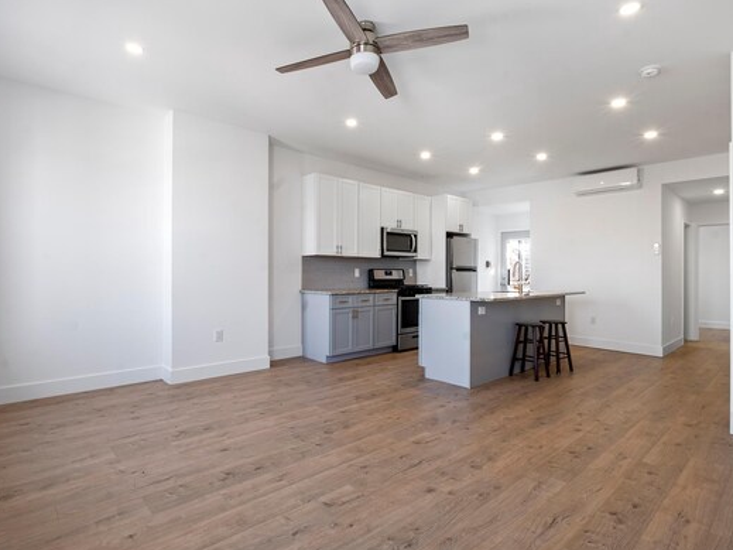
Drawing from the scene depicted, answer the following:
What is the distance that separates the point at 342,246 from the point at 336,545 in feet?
13.6

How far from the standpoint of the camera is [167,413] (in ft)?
10.6

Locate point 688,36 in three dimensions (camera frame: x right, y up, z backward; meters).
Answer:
(2.08, 1.55, -2.82)

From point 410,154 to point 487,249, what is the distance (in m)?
4.30

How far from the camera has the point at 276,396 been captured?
12.3 feet

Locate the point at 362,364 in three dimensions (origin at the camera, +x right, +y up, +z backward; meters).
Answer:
(-0.06, -1.09, -5.15)

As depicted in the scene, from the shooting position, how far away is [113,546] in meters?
1.68

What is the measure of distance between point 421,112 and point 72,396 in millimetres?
4144

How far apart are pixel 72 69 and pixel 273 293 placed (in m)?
2.97

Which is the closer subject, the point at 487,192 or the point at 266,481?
the point at 266,481

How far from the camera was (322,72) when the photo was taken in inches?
127

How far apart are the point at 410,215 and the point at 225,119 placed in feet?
10.4

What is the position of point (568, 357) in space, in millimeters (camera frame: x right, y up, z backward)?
(2299, -936, -4955)

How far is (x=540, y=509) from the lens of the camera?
6.73 feet

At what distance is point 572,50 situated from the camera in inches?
117

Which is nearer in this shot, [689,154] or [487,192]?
[689,154]

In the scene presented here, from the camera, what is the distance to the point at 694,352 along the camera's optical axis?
245 inches

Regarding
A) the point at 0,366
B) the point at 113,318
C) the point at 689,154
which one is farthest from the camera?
the point at 689,154

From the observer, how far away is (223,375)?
440cm

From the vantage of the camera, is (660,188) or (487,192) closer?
(660,188)

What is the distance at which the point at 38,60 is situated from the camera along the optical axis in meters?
3.02

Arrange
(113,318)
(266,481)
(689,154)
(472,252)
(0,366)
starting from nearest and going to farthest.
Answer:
(266,481) < (0,366) < (113,318) < (689,154) < (472,252)

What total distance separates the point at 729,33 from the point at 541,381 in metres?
3.16
